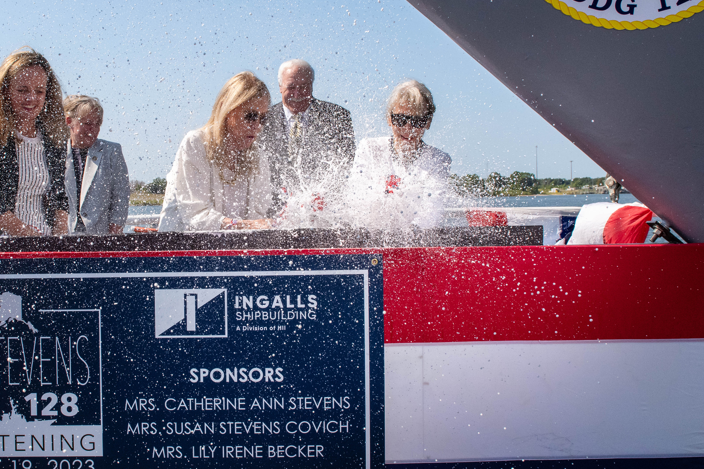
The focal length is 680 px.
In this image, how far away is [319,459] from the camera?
2.06 meters

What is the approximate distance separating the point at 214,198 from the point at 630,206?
1.61 meters

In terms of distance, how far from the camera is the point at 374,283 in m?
2.08

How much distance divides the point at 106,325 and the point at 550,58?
1635 millimetres

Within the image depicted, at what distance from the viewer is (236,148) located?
280 centimetres

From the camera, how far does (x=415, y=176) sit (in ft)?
8.52

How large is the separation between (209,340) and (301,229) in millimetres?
441

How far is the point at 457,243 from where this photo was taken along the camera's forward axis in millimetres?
2214

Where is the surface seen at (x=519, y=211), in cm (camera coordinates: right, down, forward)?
(92, -13, 389)

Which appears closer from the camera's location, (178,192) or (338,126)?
(178,192)

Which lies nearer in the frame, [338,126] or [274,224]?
[274,224]

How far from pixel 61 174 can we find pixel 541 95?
203 centimetres

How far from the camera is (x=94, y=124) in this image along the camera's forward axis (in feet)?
12.1

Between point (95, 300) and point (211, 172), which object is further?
point (211, 172)

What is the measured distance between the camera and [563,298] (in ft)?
7.13

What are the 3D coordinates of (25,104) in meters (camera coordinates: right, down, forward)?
(-1.38, -0.55, 2.75)

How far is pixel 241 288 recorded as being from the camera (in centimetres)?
203

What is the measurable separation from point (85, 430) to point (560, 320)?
1466 mm

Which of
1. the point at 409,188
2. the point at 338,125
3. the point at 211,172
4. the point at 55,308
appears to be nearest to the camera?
the point at 55,308

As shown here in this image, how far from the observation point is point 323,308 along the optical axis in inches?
80.9

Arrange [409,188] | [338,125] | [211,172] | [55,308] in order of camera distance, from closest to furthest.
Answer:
[55,308] < [409,188] < [211,172] < [338,125]

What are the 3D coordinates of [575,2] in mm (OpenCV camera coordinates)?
(710, -747, 2212)

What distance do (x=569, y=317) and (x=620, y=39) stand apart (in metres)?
0.90
